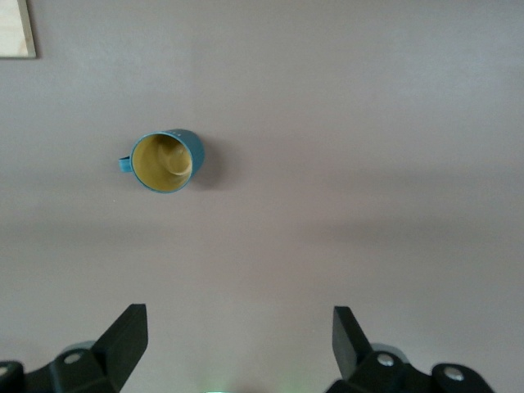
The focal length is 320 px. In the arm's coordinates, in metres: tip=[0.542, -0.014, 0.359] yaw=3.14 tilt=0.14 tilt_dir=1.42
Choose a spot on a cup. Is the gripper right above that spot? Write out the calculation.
Cup: at (164, 159)
Going straight down, the gripper lands at: (259, 177)
Gap right in the image ≈ -0.150 m
Gap up in the image ≈ 0.032 m
Image right, in the arm's axes = (cos(yaw), sin(yaw)) = (cos(3.14), sin(3.14)) = (-1.000, 0.002)
Image up, in the arm's axes = (-sin(yaw), cos(yaw)) = (-0.002, -1.000)
Move = gap right × image right + gap up × image up = -0.150 × (-1.000, 0.002) + 0.032 × (-0.002, -1.000) = (0.150, -0.032) m
Target = tip + move = (0.542, -0.014) + (0.150, -0.032) = (0.692, -0.046) m
Length of the move = √(0.150² + (-0.032)²) = 0.153 m
Lined up (within 0.02 m)? 0.153 ≥ 0.02, so no
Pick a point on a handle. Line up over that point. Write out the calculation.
Handle: at (124, 163)
Going straight down, the gripper lands at: (259, 177)
Gap right in the image ≈ -0.180 m
Gap up in the image ≈ 0.038 m
Image right, in the arm's axes = (cos(yaw), sin(yaw)) = (cos(3.14), sin(3.14)) = (-1.000, 0.002)
Image up, in the arm's axes = (-sin(yaw), cos(yaw)) = (-0.002, -1.000)
Move = gap right × image right + gap up × image up = -0.180 × (-1.000, 0.002) + 0.038 × (-0.002, -1.000) = (0.180, -0.038) m
Target = tip + move = (0.542, -0.014) + (0.180, -0.038) = (0.722, -0.052) m
Length of the move = √(0.180² + (-0.038)²) = 0.184 m
Lined up to begin with (within 0.02 m)? 0.184 ≥ 0.02, so no
